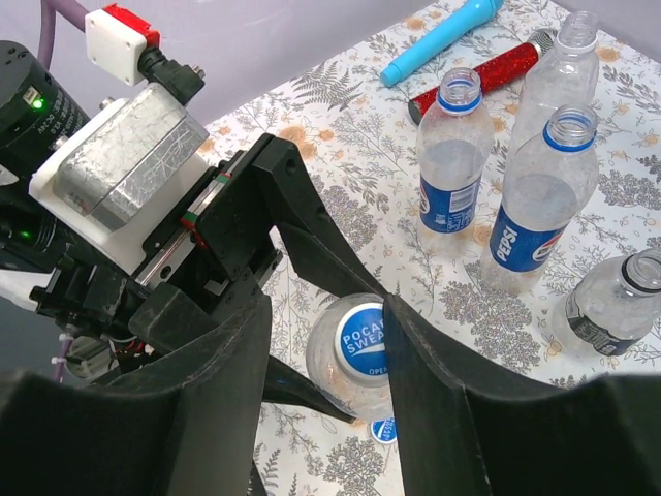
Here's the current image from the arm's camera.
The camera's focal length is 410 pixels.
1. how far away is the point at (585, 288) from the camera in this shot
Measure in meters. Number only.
0.333
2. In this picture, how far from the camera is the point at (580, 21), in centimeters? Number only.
32.8
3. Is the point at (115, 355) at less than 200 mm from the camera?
No.
